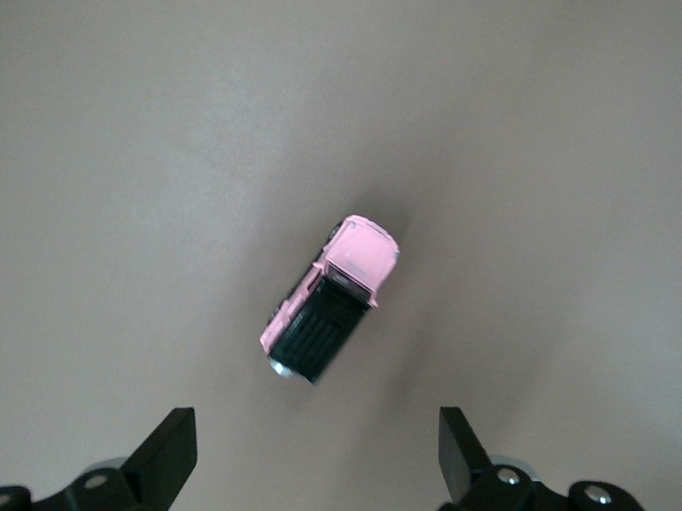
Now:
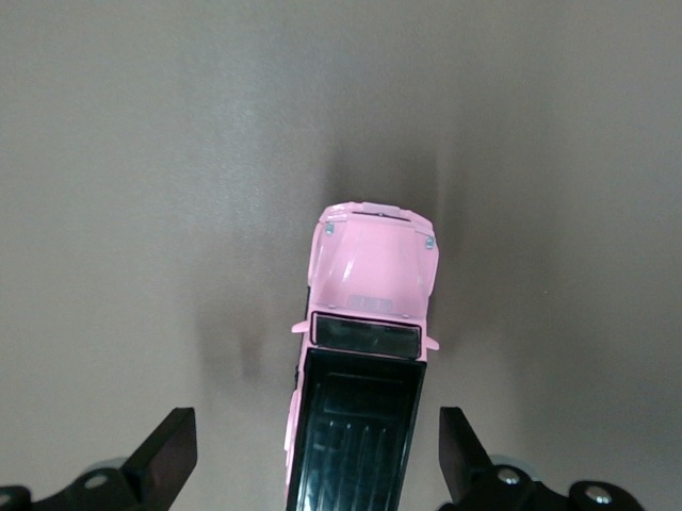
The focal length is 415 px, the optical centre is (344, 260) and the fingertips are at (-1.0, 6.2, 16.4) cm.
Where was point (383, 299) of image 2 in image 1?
[361, 271]
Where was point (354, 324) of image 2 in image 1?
[344, 275]
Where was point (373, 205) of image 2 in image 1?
[375, 225]
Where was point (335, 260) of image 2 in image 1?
[348, 242]
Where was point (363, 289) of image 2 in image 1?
[355, 262]
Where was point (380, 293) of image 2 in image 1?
[362, 267]
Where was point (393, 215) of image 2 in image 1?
[383, 234]
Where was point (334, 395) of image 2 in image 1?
[323, 301]
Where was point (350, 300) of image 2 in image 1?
[346, 264]
